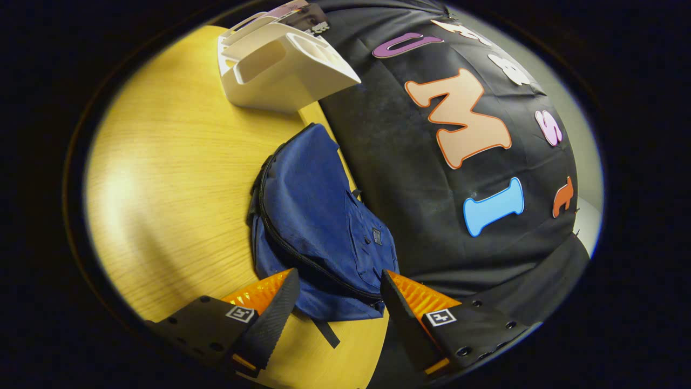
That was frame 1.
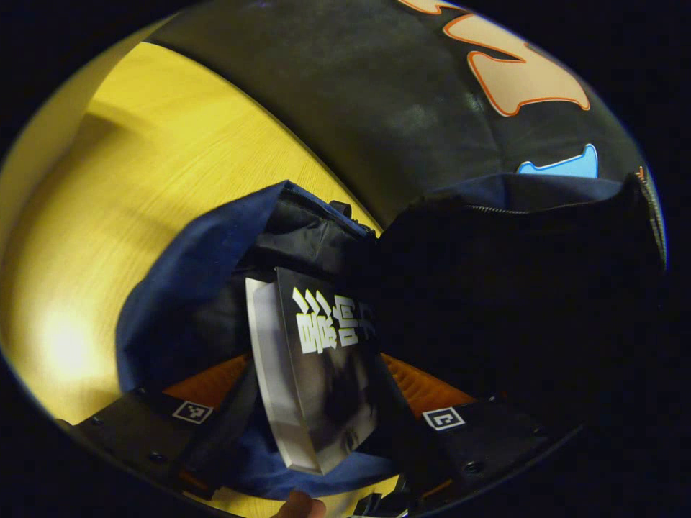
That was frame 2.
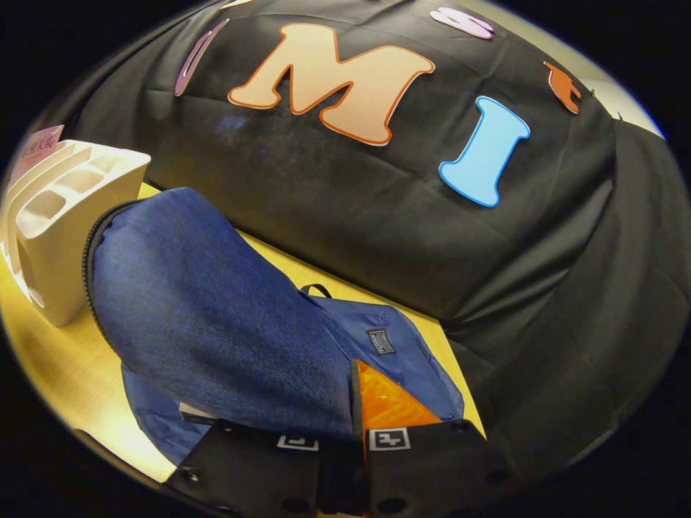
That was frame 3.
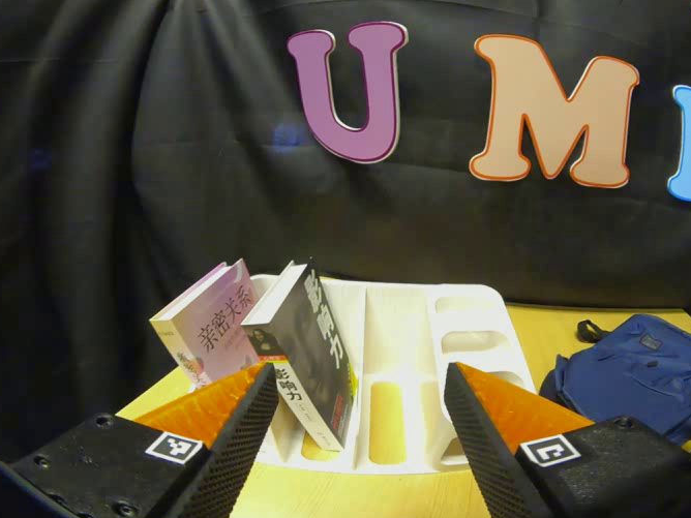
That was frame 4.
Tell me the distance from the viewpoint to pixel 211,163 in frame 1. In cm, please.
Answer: 13.9
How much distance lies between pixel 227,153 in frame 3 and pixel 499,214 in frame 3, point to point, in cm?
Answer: 69.4
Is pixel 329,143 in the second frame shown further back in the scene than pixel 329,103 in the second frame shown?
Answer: Yes
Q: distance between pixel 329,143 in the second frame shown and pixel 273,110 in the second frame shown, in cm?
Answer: 11.4
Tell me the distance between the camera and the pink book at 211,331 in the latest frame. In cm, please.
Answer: 30.1
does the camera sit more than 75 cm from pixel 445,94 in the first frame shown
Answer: No
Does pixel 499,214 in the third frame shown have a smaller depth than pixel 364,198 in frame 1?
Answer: Yes
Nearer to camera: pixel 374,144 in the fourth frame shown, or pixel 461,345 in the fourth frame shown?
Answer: pixel 461,345 in the fourth frame shown
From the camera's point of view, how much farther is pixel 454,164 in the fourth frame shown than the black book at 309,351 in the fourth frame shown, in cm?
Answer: 22.2
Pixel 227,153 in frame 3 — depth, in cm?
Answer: 46.8
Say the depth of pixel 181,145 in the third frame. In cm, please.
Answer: 44.9
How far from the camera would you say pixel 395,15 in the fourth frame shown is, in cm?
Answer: 42.8
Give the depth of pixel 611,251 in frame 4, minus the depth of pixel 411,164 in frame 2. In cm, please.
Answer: 21.2
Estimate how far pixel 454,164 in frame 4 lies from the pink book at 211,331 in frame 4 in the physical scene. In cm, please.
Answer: 50.0
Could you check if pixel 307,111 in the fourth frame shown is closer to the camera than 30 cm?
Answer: No
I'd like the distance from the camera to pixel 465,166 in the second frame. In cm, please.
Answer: 30.5
